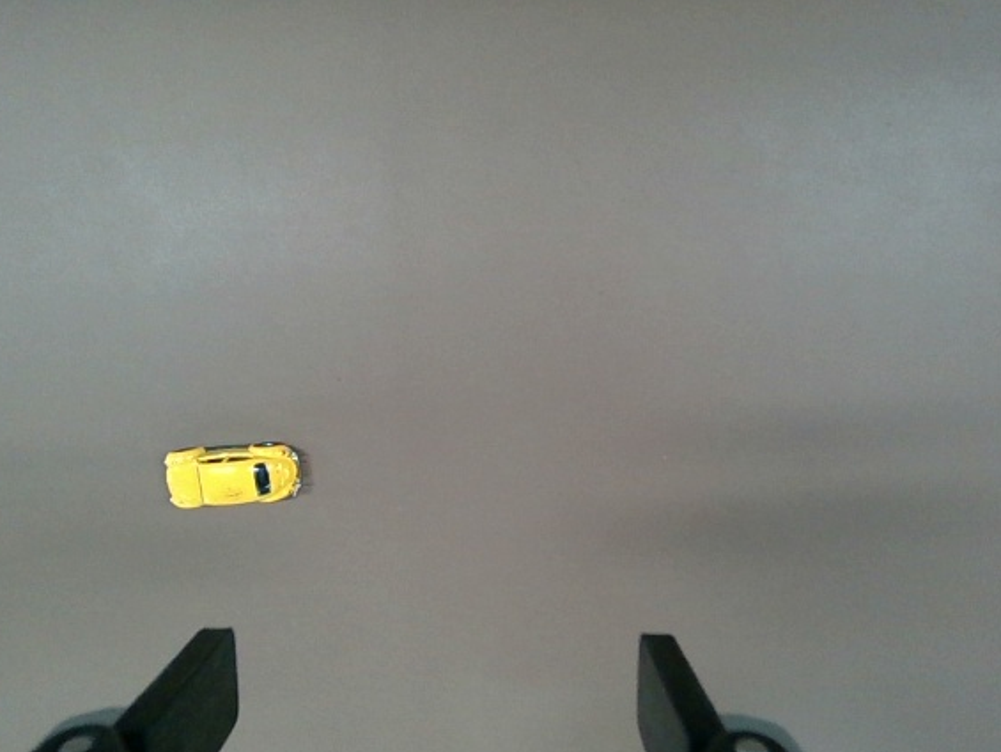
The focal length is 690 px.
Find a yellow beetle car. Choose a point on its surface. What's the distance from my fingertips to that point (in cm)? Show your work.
Where the fingertips would meet: at (443, 648), depth: about 16.4 cm
Yellow beetle car: at (261, 470), depth: about 52.8 cm
Ahead = object depth - fingertip depth = 52.8 - 16.4 = 36.4 cm
Right of the fingertips: about -16.4 cm
Down from the fingertips: about -0.4 cm
Total distance = sqrt(ahead^2 + right^2 + down^2) = sqrt(36.4^2 + (-16.4)^2 + (-0.4)^2) = 39.9 cm
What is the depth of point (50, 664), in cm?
59.7
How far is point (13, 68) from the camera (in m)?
0.509
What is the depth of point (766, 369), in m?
0.526
